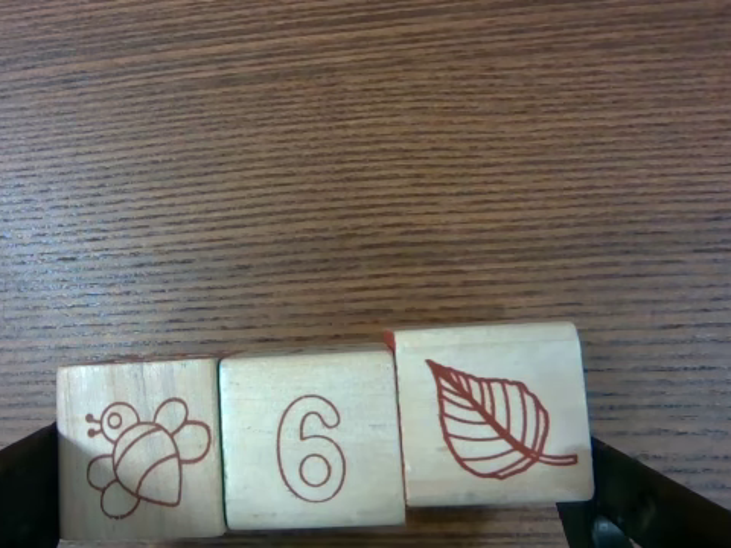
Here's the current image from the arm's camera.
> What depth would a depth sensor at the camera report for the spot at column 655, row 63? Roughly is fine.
about 12 cm
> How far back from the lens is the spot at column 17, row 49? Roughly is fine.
about 12 cm
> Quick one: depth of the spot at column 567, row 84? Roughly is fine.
about 12 cm
